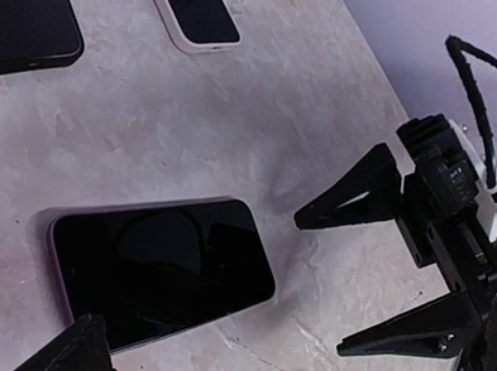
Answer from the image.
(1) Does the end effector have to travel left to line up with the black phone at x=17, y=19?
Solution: Yes.
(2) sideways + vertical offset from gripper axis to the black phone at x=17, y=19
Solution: Left: 6.2 inches / up: 1.7 inches.
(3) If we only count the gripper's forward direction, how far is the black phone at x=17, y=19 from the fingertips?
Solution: 6.3 inches.
